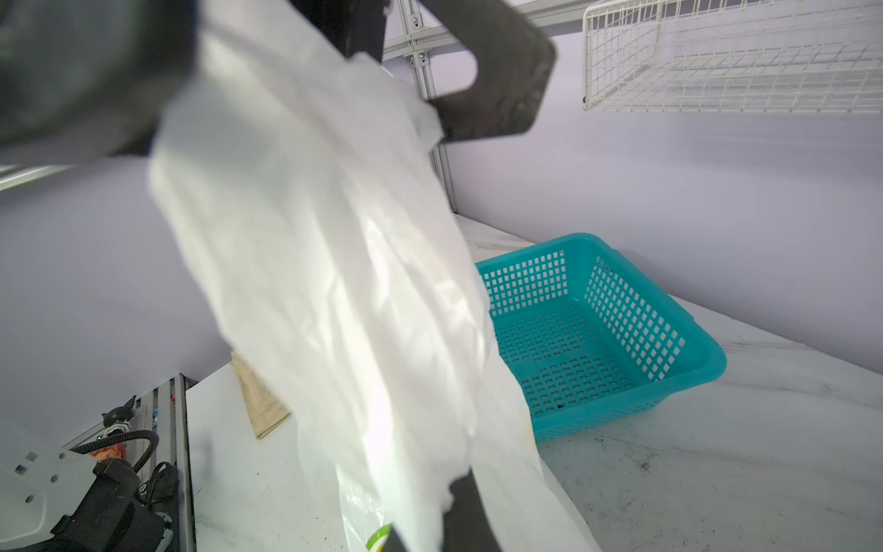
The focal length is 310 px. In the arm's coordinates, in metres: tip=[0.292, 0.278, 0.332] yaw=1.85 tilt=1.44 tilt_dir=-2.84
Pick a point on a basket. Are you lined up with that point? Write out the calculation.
Basket: at (630, 324)
Going straight down, the gripper lands: below the picture
Offset right in the picture ~ 0.217 m
Offset up in the picture ~ 0.250 m
Picture right, in the arm's axes = (cos(yaw), sin(yaw)) = (cos(1.85), sin(1.85)) = (-0.276, 0.961)
Picture up, in the arm's axes = (-sin(yaw), cos(yaw)) = (-0.961, -0.276)
Move = offset right * picture right + offset up * picture up = 0.217 * (-0.276, 0.961) + 0.250 * (-0.961, -0.276) = (-0.300, 0.140) m
Target = tip + move = (0.292, 0.278) + (-0.300, 0.140) = (-0.008, 0.418) m
Distance to move = sqrt((-0.300)**2 + 0.140**2) = 0.331 m
Lined up (within 0.02 m)? 0.331 >= 0.02, so no
